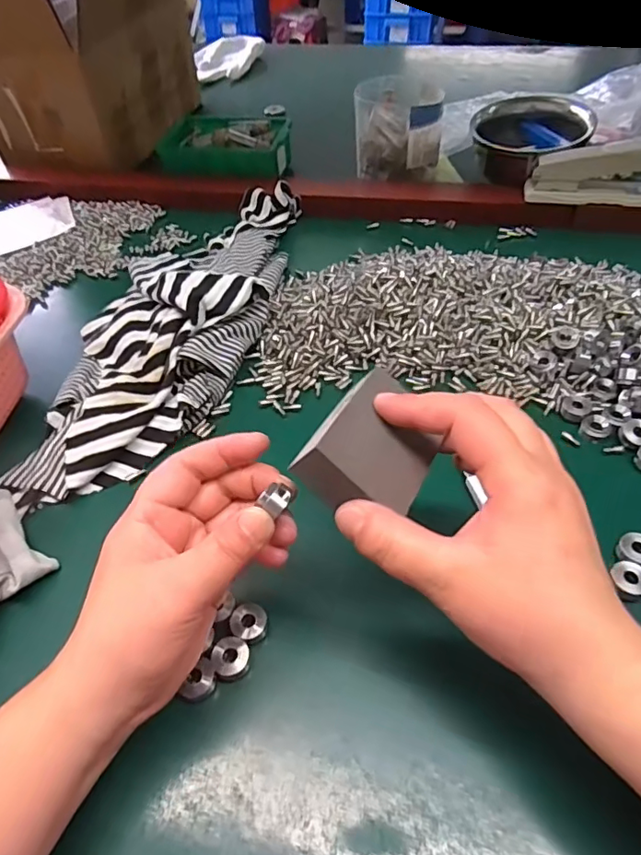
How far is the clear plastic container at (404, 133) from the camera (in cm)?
62.6
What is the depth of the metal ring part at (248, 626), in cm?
29.5
